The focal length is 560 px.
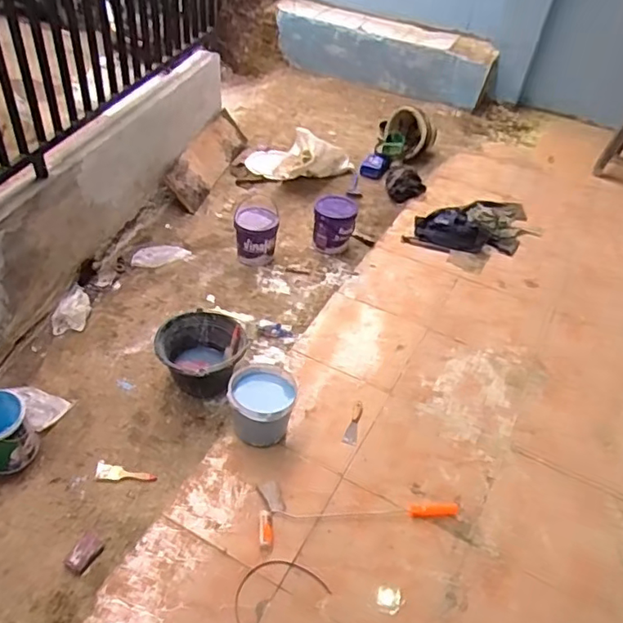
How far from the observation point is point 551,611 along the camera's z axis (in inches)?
57.95

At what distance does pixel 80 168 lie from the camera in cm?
208.6

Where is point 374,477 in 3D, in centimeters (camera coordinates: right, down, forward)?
(19.1, 52.1, 172.2)

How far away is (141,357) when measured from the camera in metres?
2.027

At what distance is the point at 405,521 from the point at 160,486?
737 millimetres

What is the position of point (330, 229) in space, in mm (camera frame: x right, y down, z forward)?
(67, -333, 2457)

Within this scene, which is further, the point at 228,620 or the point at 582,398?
the point at 582,398

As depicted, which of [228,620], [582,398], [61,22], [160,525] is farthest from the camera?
[582,398]

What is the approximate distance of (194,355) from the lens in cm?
195.8

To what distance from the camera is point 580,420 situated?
6.561 feet

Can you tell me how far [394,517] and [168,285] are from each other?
129.8cm

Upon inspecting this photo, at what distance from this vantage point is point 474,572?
1.523 m

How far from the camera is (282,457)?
1759mm

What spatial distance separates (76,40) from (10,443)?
1386mm

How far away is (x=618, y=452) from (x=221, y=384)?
4.307 feet

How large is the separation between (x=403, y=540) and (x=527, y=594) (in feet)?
1.122

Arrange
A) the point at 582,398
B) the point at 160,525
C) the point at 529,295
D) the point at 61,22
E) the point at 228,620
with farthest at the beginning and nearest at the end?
1. the point at 529,295
2. the point at 582,398
3. the point at 61,22
4. the point at 160,525
5. the point at 228,620

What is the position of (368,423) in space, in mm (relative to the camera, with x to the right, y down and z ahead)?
(184, 388, 1888)

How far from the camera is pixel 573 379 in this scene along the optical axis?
7.065 ft

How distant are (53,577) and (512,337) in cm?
187.4

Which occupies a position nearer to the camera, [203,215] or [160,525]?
[160,525]

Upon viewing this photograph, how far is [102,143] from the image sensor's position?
85.49 inches

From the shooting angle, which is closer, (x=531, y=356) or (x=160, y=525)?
(x=160, y=525)
